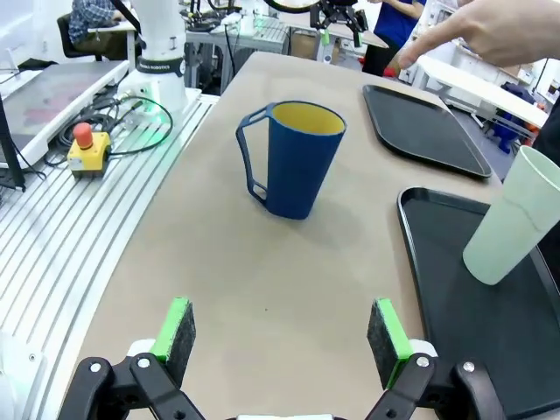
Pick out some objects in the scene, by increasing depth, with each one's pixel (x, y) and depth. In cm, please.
- light green cup: [528, 206], 25.0 cm
- blue mug: [305, 137], 28.1 cm
- black tray: [512, 325], 29.3 cm
- black tray: [413, 128], 62.9 cm
- black chair: [69, 51], 182.9 cm
- cardboard box: [513, 71], 298.7 cm

